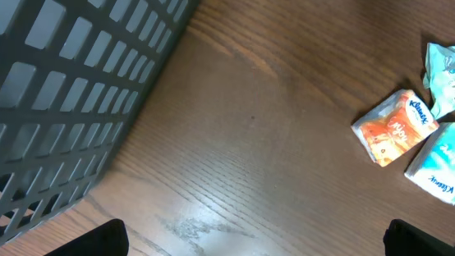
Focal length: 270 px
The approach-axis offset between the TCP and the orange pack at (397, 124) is 7.2 inches.
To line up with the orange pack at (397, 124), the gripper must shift right.
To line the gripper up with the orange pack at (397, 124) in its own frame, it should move 5.9 inches right and 1.3 inches down.
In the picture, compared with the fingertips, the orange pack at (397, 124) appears higher.
